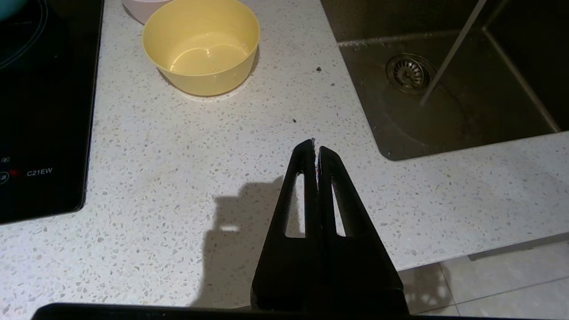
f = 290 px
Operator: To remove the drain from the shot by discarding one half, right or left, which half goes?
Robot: right
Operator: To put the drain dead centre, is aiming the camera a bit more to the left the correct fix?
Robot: no
